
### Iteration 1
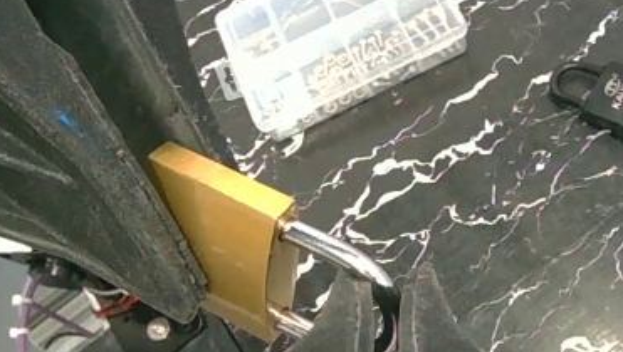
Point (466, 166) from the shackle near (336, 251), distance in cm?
47.8
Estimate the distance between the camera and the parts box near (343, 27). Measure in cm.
65.2
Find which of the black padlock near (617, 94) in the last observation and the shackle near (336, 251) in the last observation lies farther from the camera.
black padlock

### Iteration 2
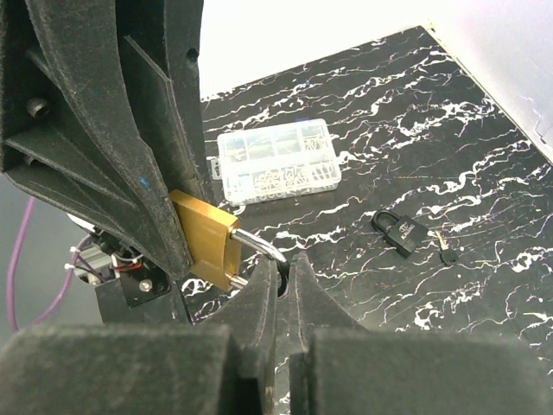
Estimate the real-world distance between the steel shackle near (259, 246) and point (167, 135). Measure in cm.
5.3
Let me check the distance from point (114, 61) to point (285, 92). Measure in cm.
71.0
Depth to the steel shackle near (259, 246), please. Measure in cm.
14.3
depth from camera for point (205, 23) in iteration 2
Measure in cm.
69.4
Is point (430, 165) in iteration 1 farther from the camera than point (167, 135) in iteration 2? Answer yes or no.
yes
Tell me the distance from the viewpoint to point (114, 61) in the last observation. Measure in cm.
10.5
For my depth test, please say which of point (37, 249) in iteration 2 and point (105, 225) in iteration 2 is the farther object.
point (37, 249) in iteration 2
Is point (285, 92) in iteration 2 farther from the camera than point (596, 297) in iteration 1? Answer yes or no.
yes
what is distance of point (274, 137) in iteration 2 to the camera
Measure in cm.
68.3
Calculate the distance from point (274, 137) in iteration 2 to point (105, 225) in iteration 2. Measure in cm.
55.3
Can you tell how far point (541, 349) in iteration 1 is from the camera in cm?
52.6
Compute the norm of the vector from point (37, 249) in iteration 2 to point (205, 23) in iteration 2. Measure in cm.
49.4
